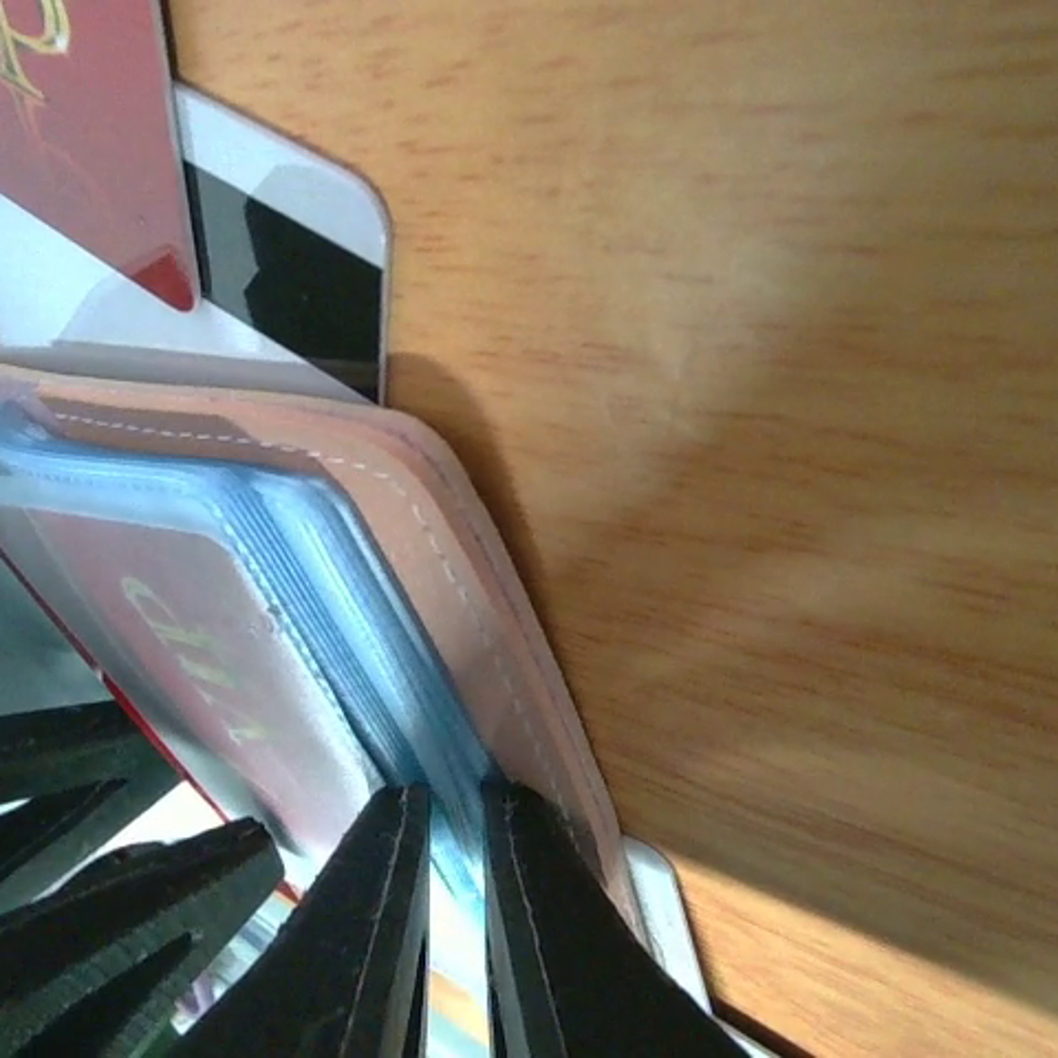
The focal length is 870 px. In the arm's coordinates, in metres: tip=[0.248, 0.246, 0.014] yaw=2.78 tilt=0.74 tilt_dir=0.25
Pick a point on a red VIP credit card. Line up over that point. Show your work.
Red VIP credit card: at (45, 98)
Going straight down, the gripper lands at: (457, 830)
Error right in the picture ≈ -0.042 m
Error up in the picture ≈ 0.068 m
Picture right, in the arm's axes = (cos(yaw), sin(yaw)) = (cos(2.78), sin(2.78)) = (-0.935, 0.354)
Picture up, in the arm's axes = (-sin(yaw), cos(yaw)) = (-0.354, -0.935)
Move = error right · picture right + error up · picture up = -0.042 · (-0.935, 0.354) + 0.068 · (-0.354, -0.935) = (0.015, -0.078) m
Goal = tip + move = (0.248, 0.246) + (0.015, -0.078) = (0.263, 0.168) m
Length of the move = √(0.015² + (-0.078)²) = 0.079 m
Lined up before moving (within 0.02 m)? 0.079 ≥ 0.02, so no
